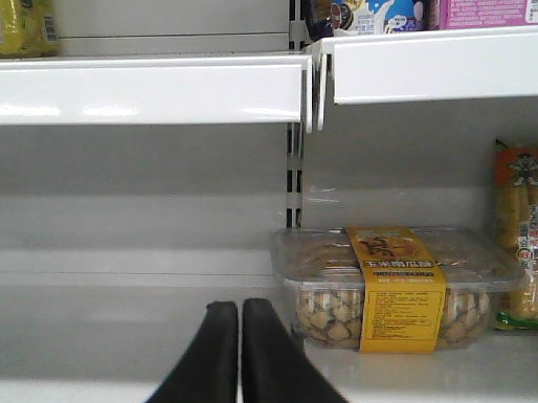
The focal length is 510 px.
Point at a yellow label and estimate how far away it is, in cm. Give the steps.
Pixel: (393, 289)
Edges: (365, 292), (446, 283)
Size in pixels = √((446 - 365)² + (292 - 283)²) = 81 px
True size ≈ 7.2 cm
Depth = focal length · true size / size in pixels = 510 · 7.2 / 81 = 45.3 cm
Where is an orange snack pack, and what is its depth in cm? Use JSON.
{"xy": [528, 237], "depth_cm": 54.5}
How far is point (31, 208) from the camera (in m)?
0.671
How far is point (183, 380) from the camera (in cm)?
8.2
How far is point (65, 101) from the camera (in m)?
0.260
